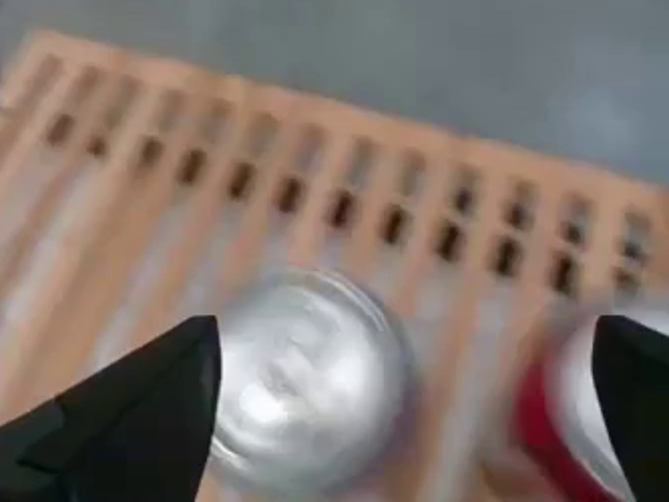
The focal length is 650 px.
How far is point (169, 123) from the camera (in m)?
0.353
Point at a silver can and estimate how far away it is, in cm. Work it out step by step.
Position in the image: (308, 408)
Edge pixels: (305, 494), (319, 274)
Size in pixels = sqrt((319 - 305)**2 + (494 - 274)**2) = 220 px
Real size ~ 5.6 cm
Distance from the camera = focal length * real size / size in pixels = 650 * 5.6 / 220 = 16.5 cm
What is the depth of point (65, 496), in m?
0.061
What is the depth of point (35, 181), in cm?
34.2
